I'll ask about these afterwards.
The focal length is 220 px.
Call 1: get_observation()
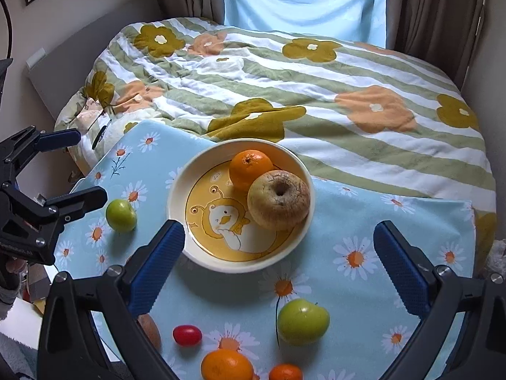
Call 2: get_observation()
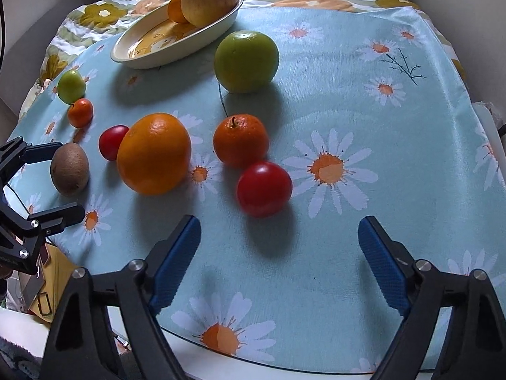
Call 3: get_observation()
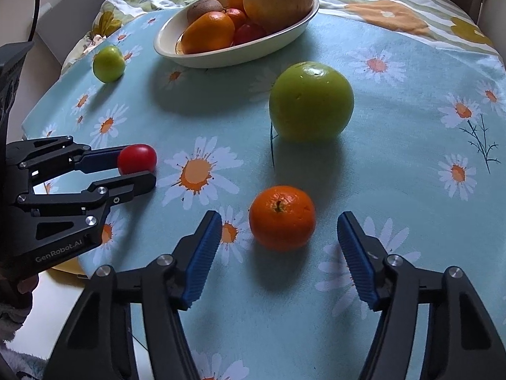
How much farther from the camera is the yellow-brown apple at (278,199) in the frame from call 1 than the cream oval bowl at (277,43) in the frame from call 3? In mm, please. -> 54
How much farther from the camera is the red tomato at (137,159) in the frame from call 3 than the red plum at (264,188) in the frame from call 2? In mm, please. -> 25
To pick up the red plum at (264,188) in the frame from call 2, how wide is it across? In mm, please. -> 30
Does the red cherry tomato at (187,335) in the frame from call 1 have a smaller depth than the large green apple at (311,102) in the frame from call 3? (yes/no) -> no
